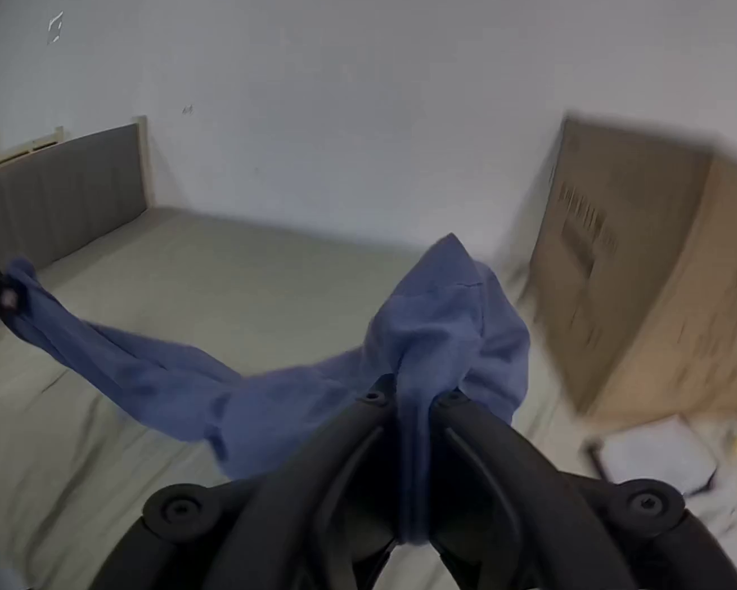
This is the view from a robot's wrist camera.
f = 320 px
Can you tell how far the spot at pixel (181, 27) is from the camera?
~759 mm.
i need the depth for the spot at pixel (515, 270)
~902 mm.
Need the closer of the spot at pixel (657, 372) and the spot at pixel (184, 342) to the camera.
The spot at pixel (657, 372).
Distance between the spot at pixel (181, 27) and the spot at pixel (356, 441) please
~1383 mm.
